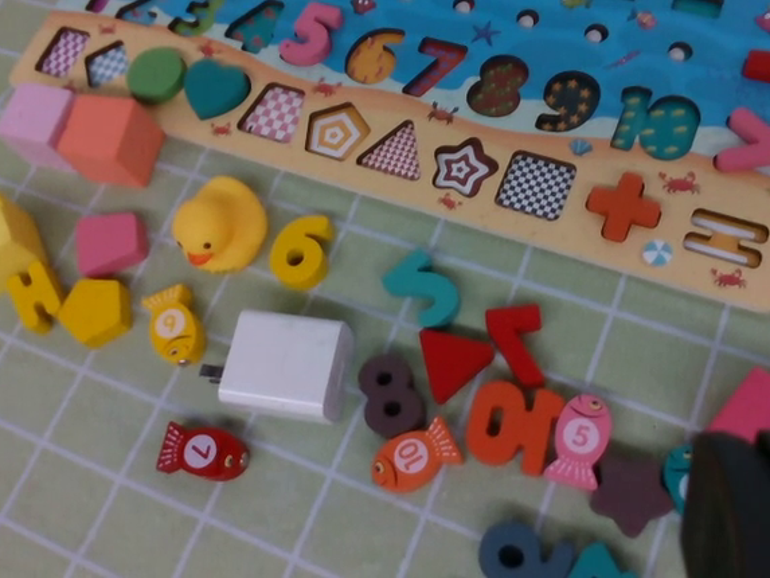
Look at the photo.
(1) Looking at the rounded rubber duck at (221, 225), how wide is it?
A) 91 mm B) 50 mm C) 298 mm D) 164 mm
Solution: B
(2) I'd like to know the distance between the pink block at (110, 241) and the rounded rubber duck at (221, 225).
A) 162 mm B) 349 mm C) 75 mm D) 751 mm
Solution: C
(3) Does the pink block at (110, 241) stretch wider than 64 mm?
A) No B) Yes
Solution: A
